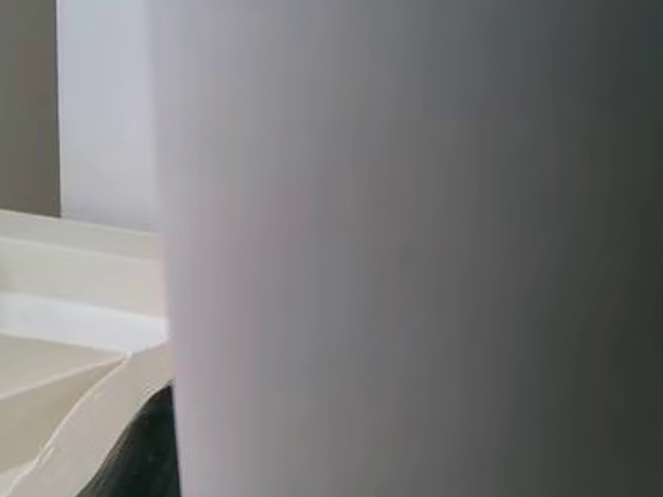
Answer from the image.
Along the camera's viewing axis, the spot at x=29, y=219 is 17.2 inches out.
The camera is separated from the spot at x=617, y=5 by 1.7 inches.
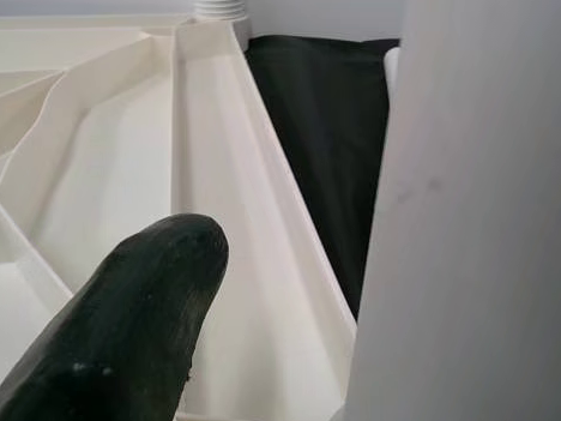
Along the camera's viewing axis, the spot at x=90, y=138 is 11.5 inches out.
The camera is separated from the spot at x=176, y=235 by 3.4 inches.
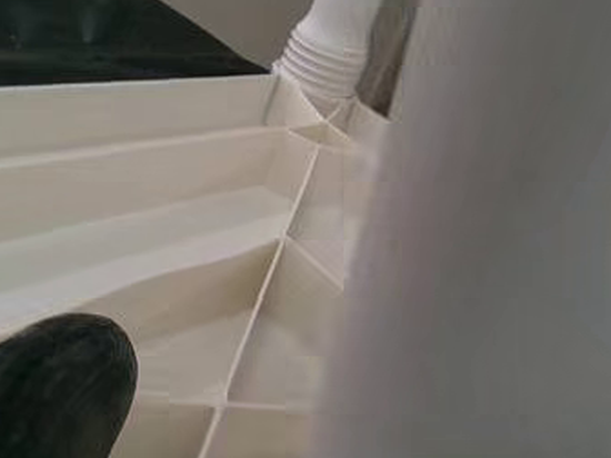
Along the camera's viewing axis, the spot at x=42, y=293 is 9.9 inches out.
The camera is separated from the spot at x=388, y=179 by 2.6 inches.
